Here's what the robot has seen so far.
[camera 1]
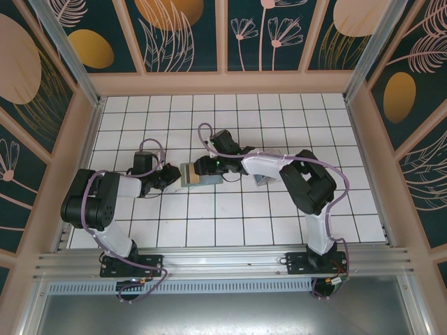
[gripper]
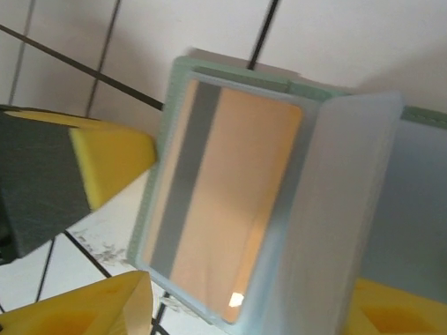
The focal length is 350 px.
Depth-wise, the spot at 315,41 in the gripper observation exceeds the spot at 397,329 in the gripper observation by 55 mm.
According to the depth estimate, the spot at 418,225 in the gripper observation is 109 mm from the camera.
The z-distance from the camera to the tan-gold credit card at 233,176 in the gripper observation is 135 mm.
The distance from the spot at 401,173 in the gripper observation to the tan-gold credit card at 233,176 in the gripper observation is 58 mm.
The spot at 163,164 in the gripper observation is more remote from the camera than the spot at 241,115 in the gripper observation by 27 mm.
